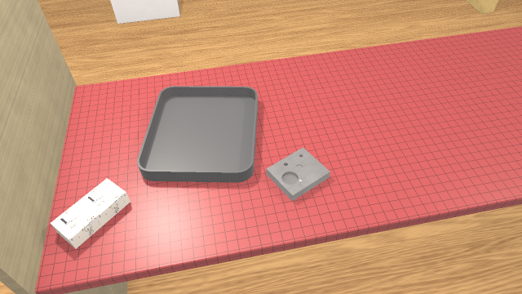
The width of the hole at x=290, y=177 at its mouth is 37 millimeters.
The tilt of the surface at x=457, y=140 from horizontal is 0 degrees.
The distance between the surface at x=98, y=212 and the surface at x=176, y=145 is 252 millimeters.
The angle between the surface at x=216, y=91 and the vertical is 3 degrees.
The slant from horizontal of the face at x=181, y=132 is 0 degrees.
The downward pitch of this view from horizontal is 47 degrees.
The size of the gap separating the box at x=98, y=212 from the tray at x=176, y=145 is 63 millimeters.
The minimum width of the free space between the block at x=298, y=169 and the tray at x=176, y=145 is 31 millimeters.
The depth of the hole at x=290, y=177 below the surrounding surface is 10 millimeters.
